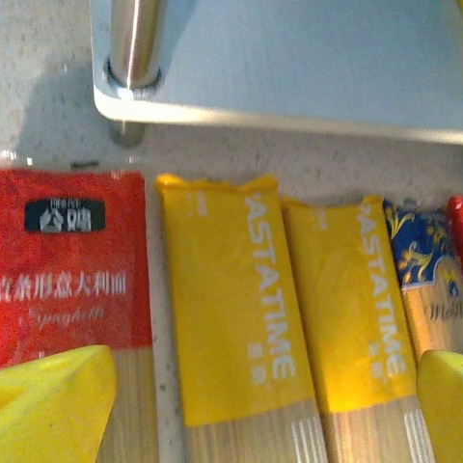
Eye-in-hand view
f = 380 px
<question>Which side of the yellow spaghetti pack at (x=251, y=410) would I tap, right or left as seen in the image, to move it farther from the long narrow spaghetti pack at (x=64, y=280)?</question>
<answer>Left</answer>
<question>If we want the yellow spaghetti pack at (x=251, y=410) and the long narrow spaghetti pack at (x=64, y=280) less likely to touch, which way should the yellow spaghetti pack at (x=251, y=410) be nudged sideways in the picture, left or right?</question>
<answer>Right</answer>
